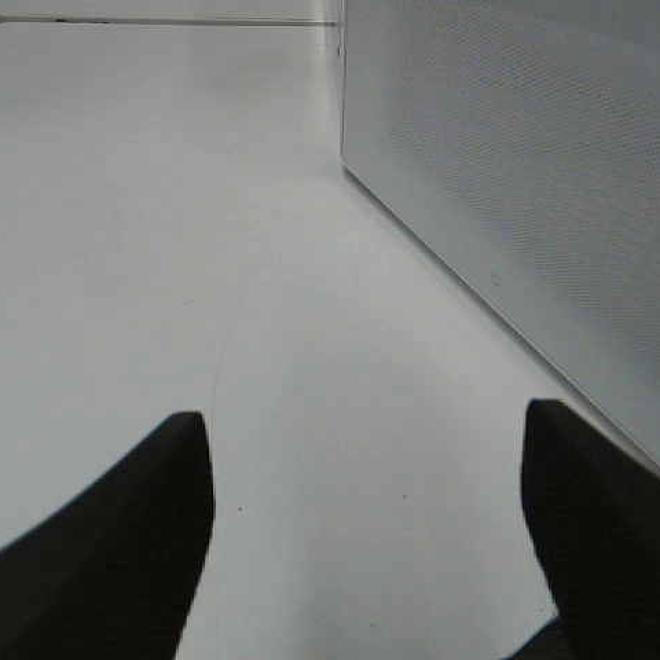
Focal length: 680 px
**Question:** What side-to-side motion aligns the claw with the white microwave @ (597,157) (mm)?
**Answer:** right: 104 mm

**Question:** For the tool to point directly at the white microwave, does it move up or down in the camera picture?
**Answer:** up

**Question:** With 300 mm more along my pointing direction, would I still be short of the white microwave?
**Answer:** no

